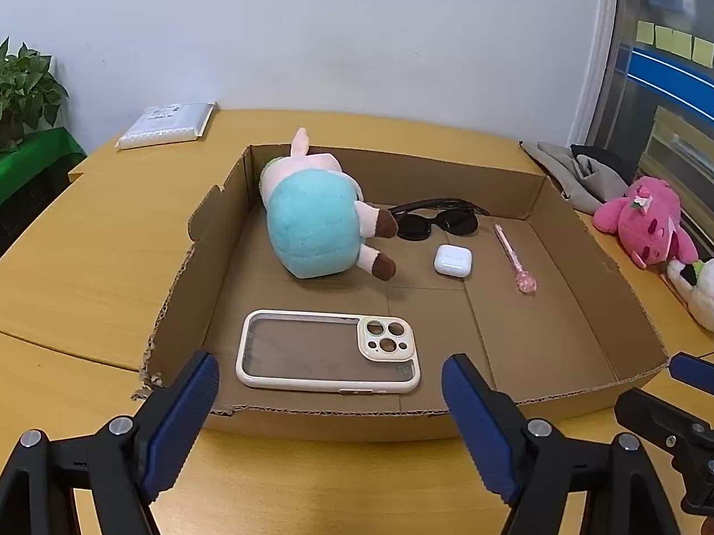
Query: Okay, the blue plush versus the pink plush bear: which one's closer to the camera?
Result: blue plush
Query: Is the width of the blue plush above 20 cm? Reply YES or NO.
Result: NO
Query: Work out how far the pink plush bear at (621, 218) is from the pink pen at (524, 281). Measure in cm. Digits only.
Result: 35.8
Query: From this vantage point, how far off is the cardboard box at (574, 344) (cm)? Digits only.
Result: 31.3
